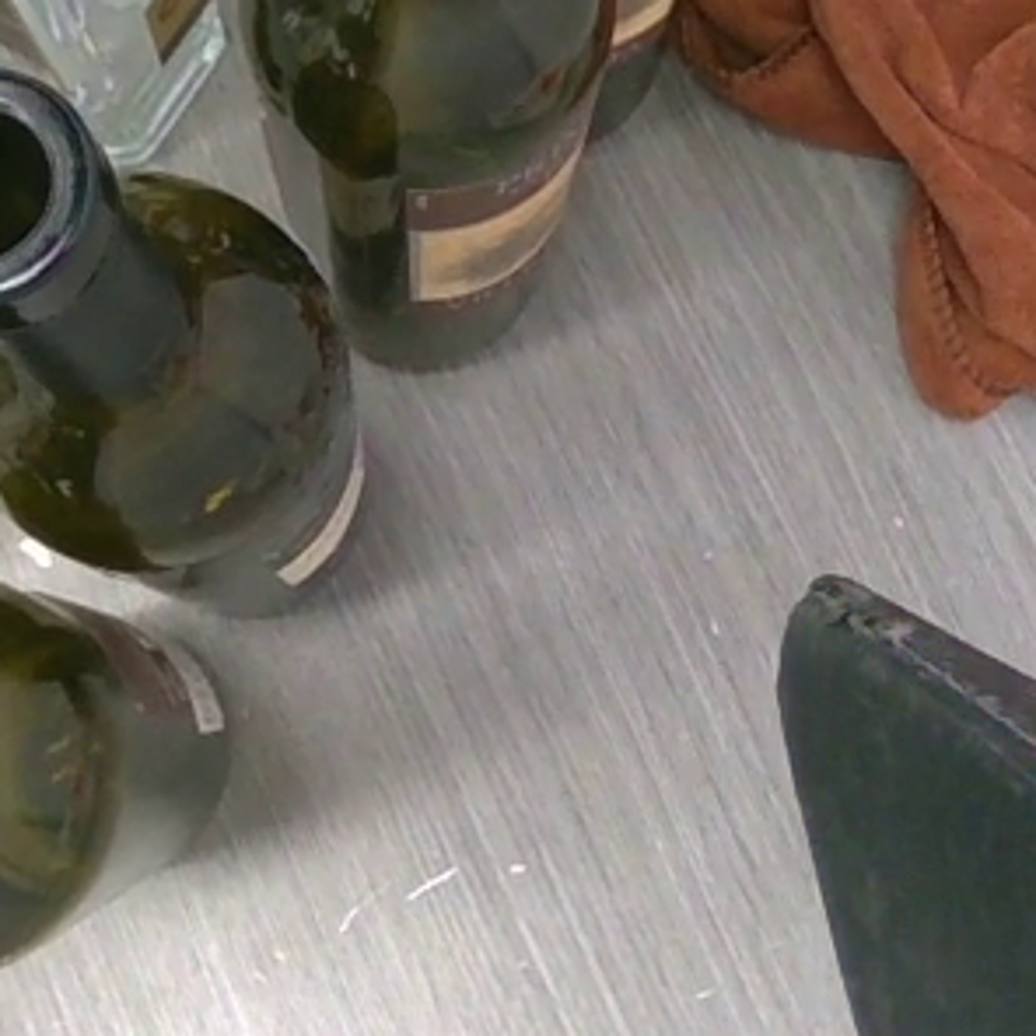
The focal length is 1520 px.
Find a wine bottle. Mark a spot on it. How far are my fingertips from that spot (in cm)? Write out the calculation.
Where the fingertips would meet: at (329, 608), depth ≈ 14.9 cm
Wine bottle: at (155, 390), depth ≈ 24.4 cm
Ahead = object depth - fingertip depth = 24.4 - 14.9 = 9.5 cm
Right of the fingertips ≈ -3.0 cm
Down from the fingertips ≈ -2.3 cm
Straight-line distance = sqrt(ahead^2 + right^2 + down^2) = sqrt(9.5^2 + (-3.0)^2 + (-2.3)^2) = 10.2 cm
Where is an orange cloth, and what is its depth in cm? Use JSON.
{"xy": [992, 12], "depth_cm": 43.0}
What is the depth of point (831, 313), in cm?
46.5
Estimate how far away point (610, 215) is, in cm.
47.3
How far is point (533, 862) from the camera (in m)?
0.44
